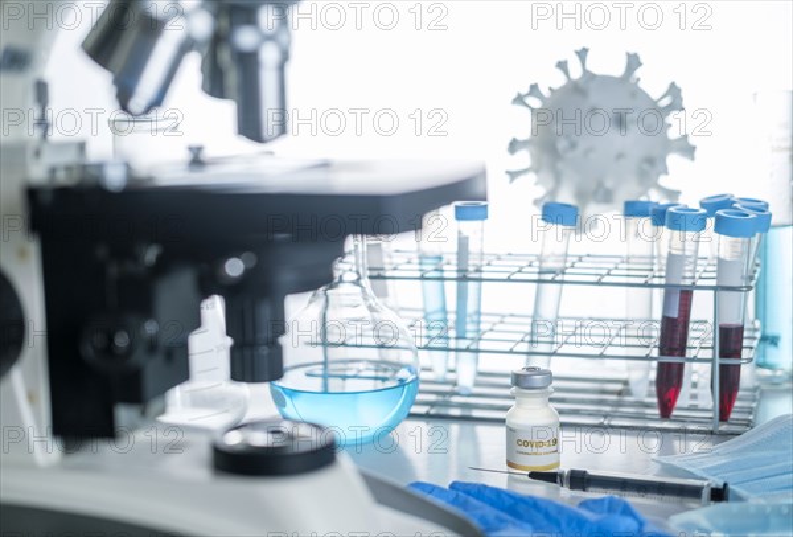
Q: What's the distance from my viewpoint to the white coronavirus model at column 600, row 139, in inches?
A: 42.5 in
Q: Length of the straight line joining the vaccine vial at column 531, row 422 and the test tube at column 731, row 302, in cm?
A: 14.0 cm
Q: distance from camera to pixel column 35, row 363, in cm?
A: 73.7 cm
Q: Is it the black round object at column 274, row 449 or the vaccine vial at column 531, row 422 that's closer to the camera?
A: the black round object
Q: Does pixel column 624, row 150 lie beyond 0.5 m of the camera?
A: yes
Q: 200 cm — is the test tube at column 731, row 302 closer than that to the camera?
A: yes
